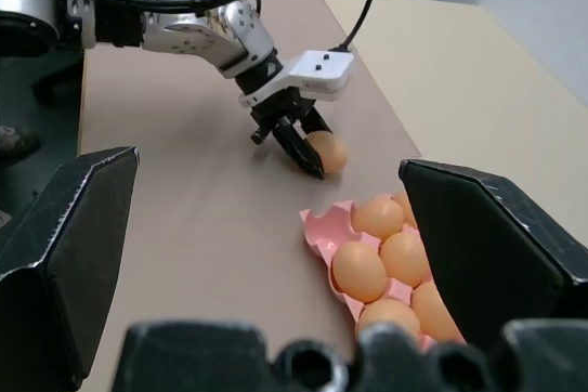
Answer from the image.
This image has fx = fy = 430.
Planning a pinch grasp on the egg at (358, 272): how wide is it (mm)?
About 44 mm, judging by the image.

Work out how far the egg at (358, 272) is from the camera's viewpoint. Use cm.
I'd say 32.4 cm.

